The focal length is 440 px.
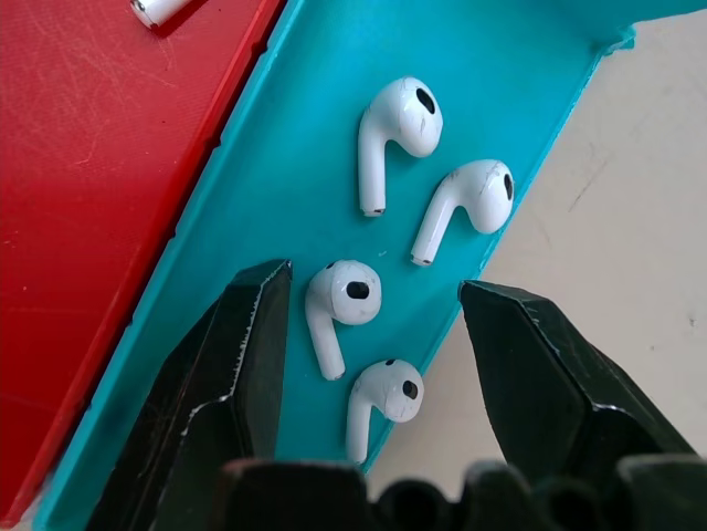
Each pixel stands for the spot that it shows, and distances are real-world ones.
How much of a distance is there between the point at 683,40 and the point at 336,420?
142mm

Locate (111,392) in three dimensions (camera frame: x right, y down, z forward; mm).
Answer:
(-42, 23, 77)

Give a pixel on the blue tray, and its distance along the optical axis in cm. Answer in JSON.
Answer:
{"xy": [277, 188], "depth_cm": 9.9}

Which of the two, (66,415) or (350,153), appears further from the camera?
(350,153)

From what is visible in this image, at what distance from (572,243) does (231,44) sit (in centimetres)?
10.1

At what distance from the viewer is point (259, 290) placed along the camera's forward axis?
8.1 centimetres

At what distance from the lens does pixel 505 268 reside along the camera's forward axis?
117 millimetres

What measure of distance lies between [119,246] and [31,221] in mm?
17

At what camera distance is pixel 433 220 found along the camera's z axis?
10.8 cm

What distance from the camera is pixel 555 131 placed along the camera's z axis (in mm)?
117

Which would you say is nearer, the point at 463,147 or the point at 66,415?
the point at 66,415

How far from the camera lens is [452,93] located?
0.352 ft

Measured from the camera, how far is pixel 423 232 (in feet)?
0.356

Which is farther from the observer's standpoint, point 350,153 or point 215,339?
point 350,153

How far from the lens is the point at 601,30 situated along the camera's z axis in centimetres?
11.1

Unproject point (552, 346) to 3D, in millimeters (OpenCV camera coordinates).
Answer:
(33, 13, 69)

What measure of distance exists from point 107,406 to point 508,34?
123 millimetres

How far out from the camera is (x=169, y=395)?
61mm
